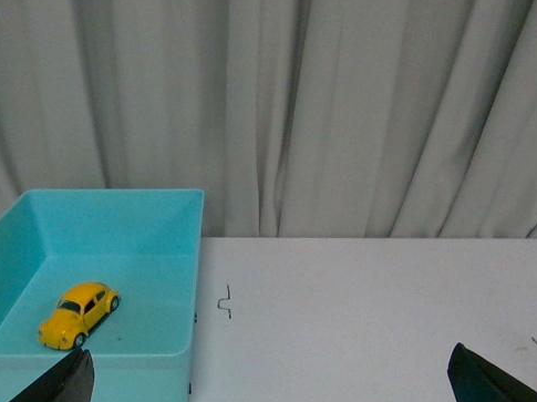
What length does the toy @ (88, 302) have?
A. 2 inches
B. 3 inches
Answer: B. 3 inches
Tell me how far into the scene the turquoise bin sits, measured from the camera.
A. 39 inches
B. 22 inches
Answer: B. 22 inches
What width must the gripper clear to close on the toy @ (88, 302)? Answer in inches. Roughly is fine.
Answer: 2 inches
